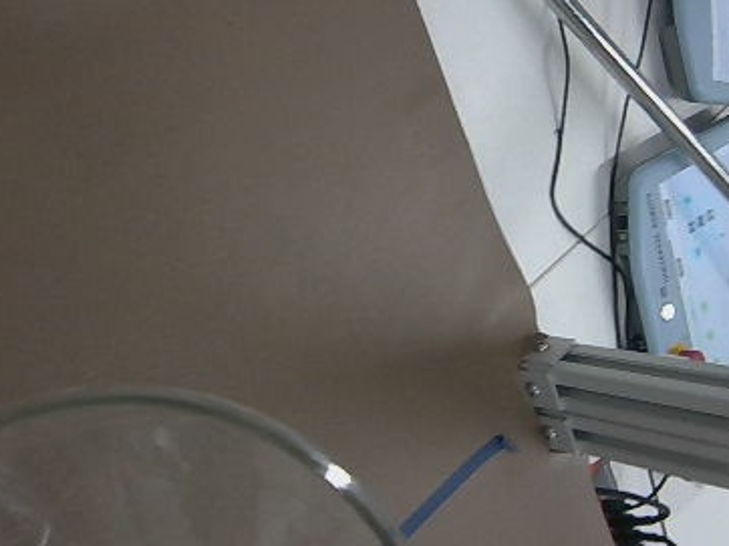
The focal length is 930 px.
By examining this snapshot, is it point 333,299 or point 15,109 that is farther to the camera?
point 333,299

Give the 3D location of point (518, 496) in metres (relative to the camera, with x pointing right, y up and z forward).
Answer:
(0.091, -0.131, 0.557)

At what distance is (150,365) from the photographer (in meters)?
0.40

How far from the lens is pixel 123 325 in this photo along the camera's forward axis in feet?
1.30

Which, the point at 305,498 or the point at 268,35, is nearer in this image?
the point at 305,498

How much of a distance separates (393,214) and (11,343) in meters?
0.20

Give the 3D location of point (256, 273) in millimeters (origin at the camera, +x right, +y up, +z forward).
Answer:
(-49, 0, 431)

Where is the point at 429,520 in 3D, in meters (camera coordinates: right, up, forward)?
(0.035, -0.133, 0.512)

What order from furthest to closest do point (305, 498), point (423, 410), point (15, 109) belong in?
point (423, 410) → point (15, 109) → point (305, 498)

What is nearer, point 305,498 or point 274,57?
point 305,498

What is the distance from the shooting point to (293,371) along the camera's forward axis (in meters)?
0.45

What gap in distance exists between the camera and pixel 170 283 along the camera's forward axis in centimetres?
40.6

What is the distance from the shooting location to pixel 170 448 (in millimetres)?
281

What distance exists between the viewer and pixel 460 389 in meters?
0.52

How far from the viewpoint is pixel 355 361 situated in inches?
18.68

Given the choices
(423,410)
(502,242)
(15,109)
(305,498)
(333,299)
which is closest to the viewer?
(305,498)

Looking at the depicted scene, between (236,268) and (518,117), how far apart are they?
26.5 cm

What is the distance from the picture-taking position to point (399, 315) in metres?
0.49

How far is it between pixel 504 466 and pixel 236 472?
0.29m

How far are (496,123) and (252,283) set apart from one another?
0.23 meters

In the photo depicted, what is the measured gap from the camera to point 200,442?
0.939 feet

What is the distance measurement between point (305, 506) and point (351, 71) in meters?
0.24

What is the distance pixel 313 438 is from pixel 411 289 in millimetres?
96
